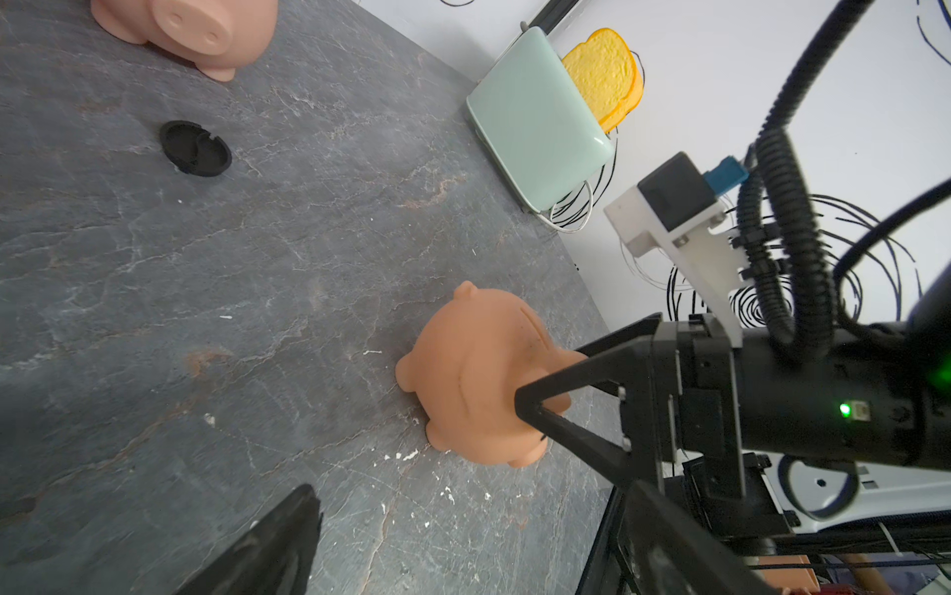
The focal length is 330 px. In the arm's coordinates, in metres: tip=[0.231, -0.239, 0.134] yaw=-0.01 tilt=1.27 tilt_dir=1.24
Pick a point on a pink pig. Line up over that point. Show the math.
Pink pig: pixel (219, 33)
Where the gripper would land: (291, 530)
Gap right in the picture ≈ -0.137 m
Gap up in the picture ≈ 0.224 m
Picture right, in the arm's axes = (cos(yaw), sin(yaw)) = (cos(-0.01), sin(-0.01)) = (1.000, -0.010)
Picture up, in the arm's axes = (-sin(yaw), cos(yaw)) = (0.010, 1.000)
Move = gap right · picture right + gap up · picture up = -0.137 · (1.000, -0.010) + 0.224 · (0.010, 1.000) = (-0.135, 0.225) m
Goal = tip + move = (0.231, -0.239) + (-0.135, 0.225) = (0.096, -0.014) m
Length of the move = √((-0.135)² + 0.225²) = 0.262 m
Already lined up (within 0.02 m)? 0.262 ≥ 0.02, so no
